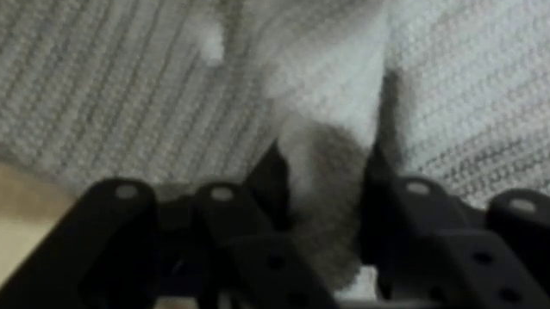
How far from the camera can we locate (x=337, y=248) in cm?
10.5

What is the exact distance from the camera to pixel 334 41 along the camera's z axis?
0.146 meters

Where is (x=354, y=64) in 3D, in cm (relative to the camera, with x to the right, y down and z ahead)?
(1.8, -2.1, 14.7)

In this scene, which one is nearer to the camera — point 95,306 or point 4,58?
point 95,306

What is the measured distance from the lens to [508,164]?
0.581ft

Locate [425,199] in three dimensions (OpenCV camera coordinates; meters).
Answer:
(0.030, 0.009, 0.131)

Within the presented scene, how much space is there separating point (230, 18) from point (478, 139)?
72 mm

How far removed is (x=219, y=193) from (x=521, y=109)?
9.1 centimetres

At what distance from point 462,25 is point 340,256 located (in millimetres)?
88

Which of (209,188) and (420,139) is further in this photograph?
(420,139)

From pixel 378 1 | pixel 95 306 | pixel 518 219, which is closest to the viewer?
pixel 95 306

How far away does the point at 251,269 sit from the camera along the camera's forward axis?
9.9 cm

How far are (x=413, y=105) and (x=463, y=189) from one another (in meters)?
0.028

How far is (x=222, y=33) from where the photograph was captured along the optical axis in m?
0.155

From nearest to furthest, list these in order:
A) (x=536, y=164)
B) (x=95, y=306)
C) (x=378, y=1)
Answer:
1. (x=95, y=306)
2. (x=378, y=1)
3. (x=536, y=164)

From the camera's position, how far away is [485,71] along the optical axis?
16.9 cm

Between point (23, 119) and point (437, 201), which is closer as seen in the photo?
point (437, 201)

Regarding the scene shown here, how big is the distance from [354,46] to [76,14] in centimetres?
6.8

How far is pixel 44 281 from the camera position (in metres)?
0.096

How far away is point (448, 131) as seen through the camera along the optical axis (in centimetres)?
17.0

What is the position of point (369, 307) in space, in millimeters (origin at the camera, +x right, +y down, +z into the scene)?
(13, 22, 95)

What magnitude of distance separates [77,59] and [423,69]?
3.47 inches

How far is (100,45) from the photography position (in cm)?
15.4
